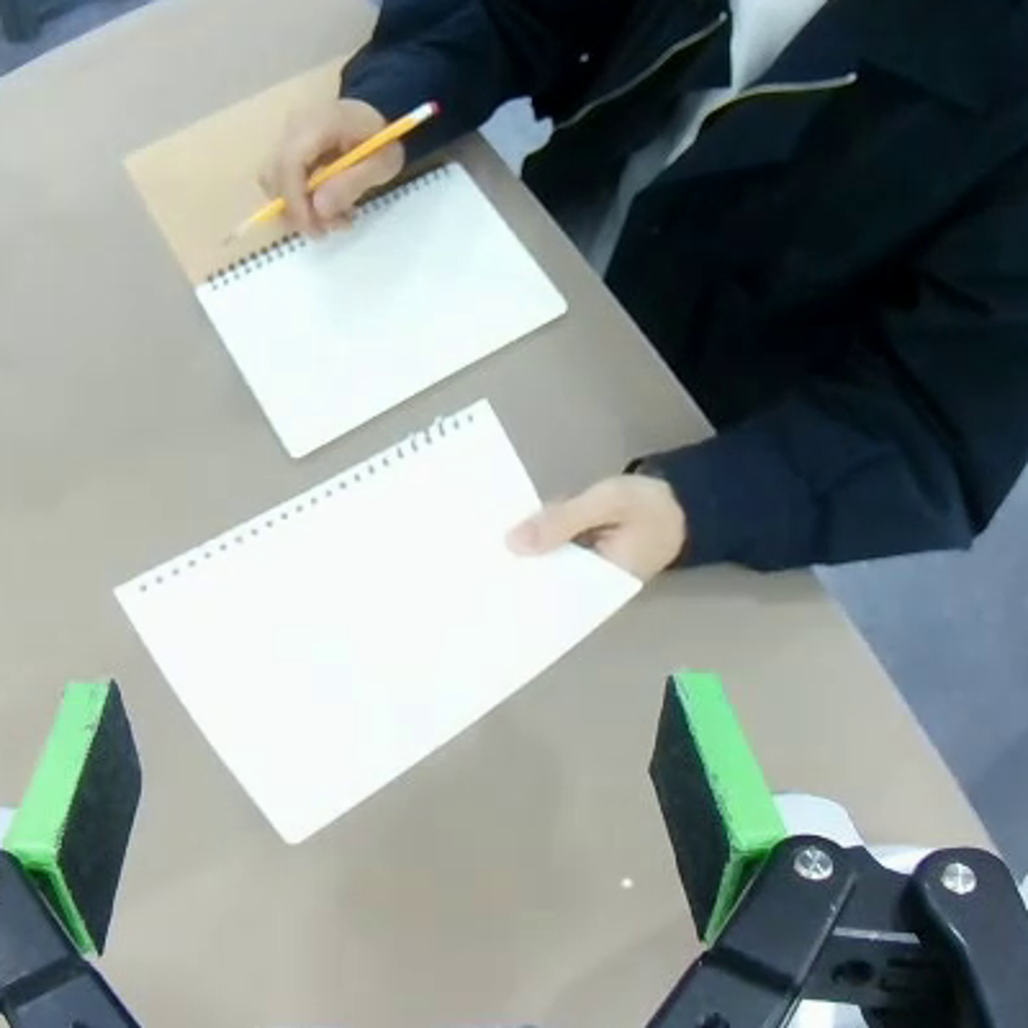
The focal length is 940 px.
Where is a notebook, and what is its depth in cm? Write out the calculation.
Pixel: (330, 638)
Endpoints: (196, 724), (536, 493)
Span in the image = √((536 − 196)² + (724 − 493)²) = 411 px
Real span ≈ 24.7 cm
Distance = focal length × real span / span in the image = 940 × 24.7 / 411 = 56.5 cm
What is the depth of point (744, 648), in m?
0.555
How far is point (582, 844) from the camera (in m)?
0.510
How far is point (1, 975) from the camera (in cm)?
7.6
